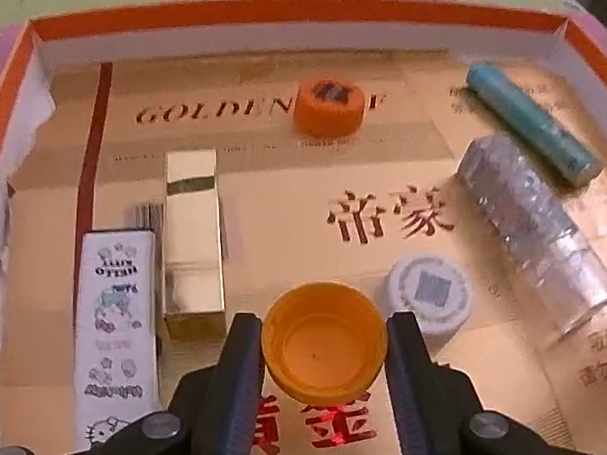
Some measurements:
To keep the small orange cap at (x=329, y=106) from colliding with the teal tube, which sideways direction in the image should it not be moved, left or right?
right
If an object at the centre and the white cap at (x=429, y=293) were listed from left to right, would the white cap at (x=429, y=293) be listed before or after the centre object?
after
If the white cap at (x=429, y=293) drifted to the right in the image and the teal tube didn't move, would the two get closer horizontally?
yes
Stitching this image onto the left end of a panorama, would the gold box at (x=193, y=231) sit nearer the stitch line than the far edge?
no
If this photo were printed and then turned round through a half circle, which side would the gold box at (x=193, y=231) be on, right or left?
right
